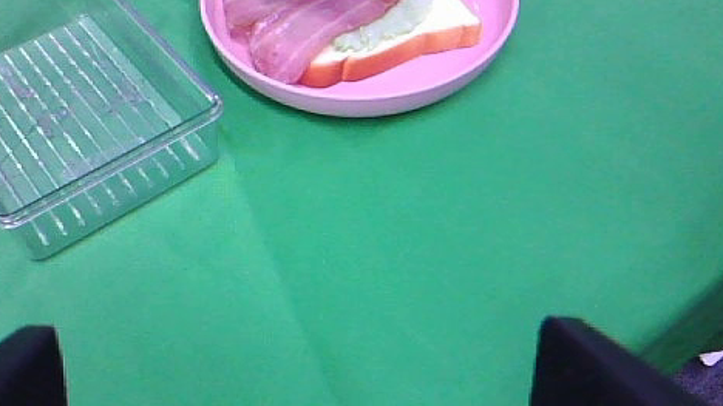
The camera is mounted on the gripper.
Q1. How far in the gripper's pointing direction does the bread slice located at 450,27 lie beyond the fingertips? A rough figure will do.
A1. About 16 in, forward only.

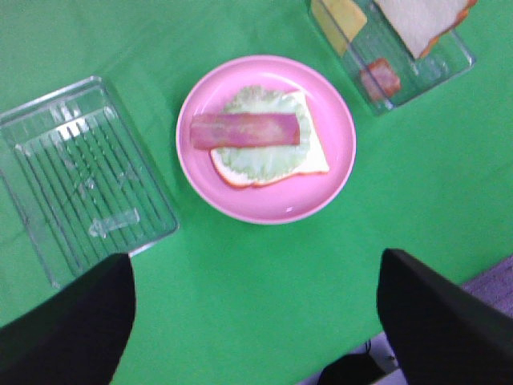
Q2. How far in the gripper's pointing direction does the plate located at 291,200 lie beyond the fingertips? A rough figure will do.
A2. About 13 in, forward only.

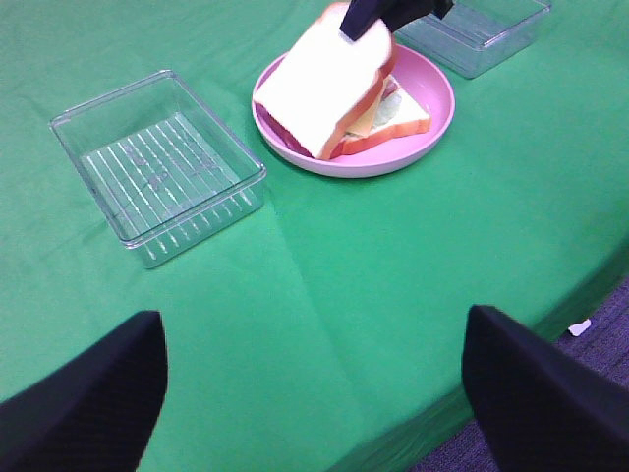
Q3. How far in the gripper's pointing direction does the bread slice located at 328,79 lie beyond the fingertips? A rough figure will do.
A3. About 15 in, forward only.

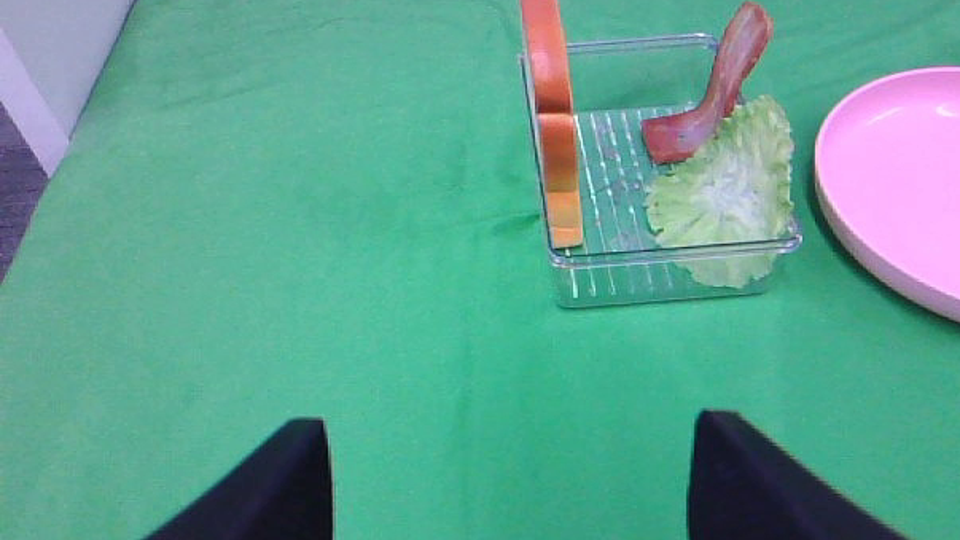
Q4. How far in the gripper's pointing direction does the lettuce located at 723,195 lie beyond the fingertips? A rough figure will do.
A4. About 14 in, forward only.

